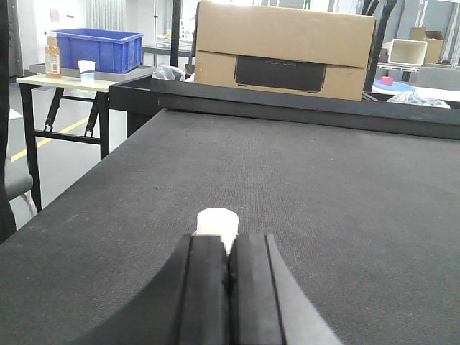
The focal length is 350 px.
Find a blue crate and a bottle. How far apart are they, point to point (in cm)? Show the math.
Blue crate: pixel (98, 49), depth ≈ 162.3 cm
Bottle: pixel (52, 57), depth ≈ 163.0 cm
Difference across the image ≈ 21.1 cm
Depth difference = 163.0 - 162.3 = 0.7 cm
Total distance = √(difference across the image² + depth difference²) = √(21.1² + 0.7²) = 21.1 cm
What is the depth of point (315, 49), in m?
1.009
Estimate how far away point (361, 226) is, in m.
0.452
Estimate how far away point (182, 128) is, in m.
0.814
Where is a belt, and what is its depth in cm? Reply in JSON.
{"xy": [323, 180], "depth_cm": 58.9}
